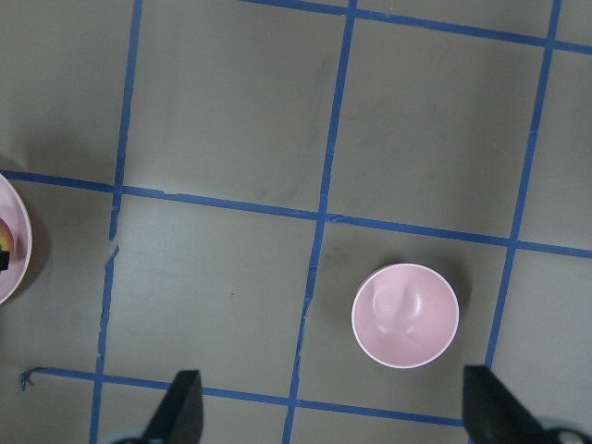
Operator: If the goal is to get the apple farther from the photo's vertical midline, should I tap its right or left side?
Robot: right
Operator: Pushing it away from the image centre, which direction does the apple go: left or right?
Robot: left
Operator: Would the small pink bowl located at (405, 305) survive a crop that discards the right half of the image?
Robot: no
Operator: For someone being photographed and looking back at this camera, is the small pink bowl located at (405, 305) on their right or left?
Robot: left
